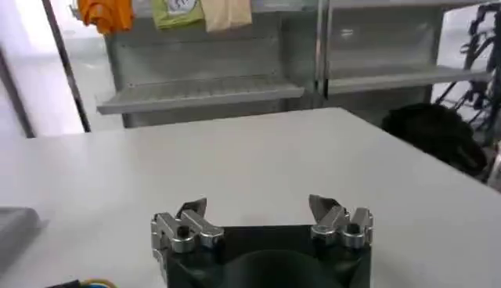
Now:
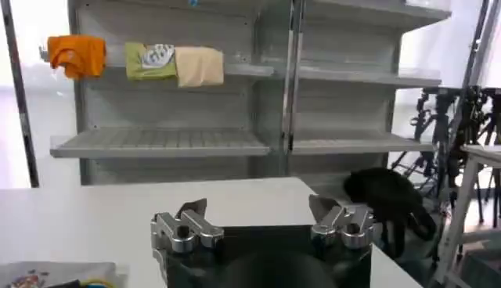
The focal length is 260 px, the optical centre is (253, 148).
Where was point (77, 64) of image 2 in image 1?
[106, 18]
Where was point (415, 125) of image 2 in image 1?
[466, 53]
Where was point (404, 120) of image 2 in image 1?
[452, 49]
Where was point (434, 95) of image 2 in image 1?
[493, 14]
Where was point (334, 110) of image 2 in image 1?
[371, 45]
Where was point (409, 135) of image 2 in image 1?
[457, 64]
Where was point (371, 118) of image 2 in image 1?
[414, 49]
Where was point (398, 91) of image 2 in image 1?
[446, 14]
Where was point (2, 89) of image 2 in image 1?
[44, 57]
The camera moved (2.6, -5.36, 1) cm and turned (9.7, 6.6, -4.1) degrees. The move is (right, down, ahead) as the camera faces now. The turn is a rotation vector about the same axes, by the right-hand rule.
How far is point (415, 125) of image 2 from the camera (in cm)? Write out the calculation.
Match in image 1: (466, 53)
Lens distortion: small
Without the rotation = (466, 53) rotated by (-9.7, -6.6, 4.1) degrees = (417, 118)
Shift in y = 118 − 125 = -7 px, too small to triangulate
Depth ≈ 185.4 cm
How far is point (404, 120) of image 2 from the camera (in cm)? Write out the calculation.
Match in image 1: (452, 49)
Lens distortion: small
Without the rotation = (452, 49) rotated by (-9.7, -6.6, 4.1) degrees = (406, 114)
Shift in y = 114 − 120 = -6 px, too small to triangulate
Depth ≈ 185.9 cm
